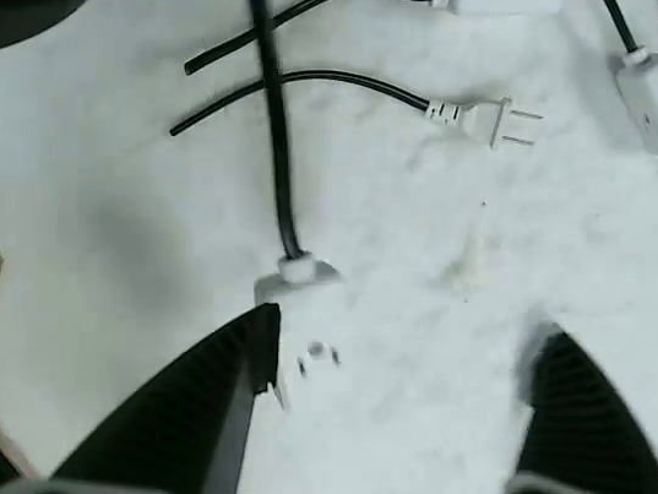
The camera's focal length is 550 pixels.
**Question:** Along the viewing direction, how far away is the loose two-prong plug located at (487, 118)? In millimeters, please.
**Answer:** approximately 277 mm

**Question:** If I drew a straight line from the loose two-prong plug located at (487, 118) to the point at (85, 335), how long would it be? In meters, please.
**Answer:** approximately 0.219 m

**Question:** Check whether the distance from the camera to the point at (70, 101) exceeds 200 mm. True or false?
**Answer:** true

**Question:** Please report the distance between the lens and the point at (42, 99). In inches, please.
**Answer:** approximately 9.8 in

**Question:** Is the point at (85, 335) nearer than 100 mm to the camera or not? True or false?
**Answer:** false

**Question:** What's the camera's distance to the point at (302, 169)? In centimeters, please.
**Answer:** approximately 26.8 cm

